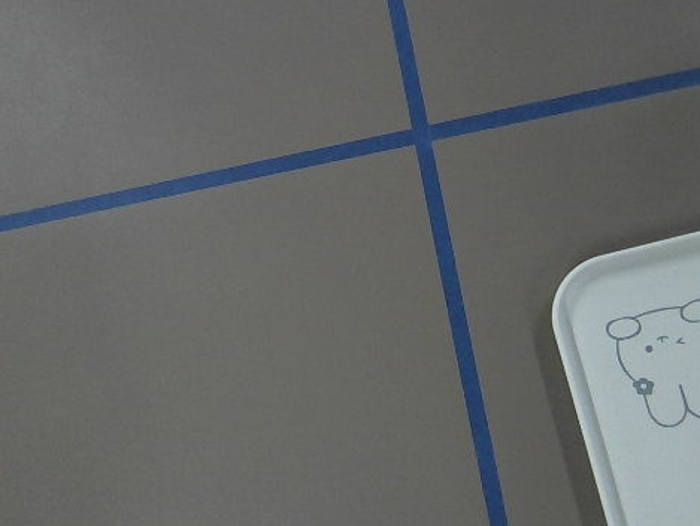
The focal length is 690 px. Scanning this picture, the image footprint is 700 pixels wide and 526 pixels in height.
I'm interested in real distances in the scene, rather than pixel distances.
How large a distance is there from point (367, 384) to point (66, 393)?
18.7 cm

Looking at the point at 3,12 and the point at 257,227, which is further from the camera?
the point at 3,12

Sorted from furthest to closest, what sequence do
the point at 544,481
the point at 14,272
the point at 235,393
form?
1. the point at 14,272
2. the point at 235,393
3. the point at 544,481

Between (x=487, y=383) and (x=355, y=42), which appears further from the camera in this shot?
(x=355, y=42)

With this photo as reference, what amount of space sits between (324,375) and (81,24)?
0.909ft

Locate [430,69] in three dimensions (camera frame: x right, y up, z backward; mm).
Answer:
(49, 117, -417)

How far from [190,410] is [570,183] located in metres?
0.26

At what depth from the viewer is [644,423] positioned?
0.38 metres

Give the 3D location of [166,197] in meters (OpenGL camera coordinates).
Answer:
(-0.114, 0.040, -0.433)

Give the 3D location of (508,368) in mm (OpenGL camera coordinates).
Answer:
(90, -60, -393)

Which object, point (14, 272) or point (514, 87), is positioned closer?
point (514, 87)

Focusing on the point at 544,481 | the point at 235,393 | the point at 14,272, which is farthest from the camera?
the point at 14,272

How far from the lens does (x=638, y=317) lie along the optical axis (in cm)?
38.5

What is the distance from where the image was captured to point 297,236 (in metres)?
0.42

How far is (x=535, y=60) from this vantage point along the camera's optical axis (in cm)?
40.8

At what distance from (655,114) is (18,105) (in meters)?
0.40

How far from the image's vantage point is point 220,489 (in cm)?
41.0

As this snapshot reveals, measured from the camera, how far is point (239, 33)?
0.44m

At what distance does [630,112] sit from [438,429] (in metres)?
0.21

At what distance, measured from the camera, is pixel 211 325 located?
1.382ft

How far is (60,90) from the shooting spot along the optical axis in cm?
45.1

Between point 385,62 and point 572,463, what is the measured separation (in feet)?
0.84

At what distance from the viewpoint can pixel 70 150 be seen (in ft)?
1.46
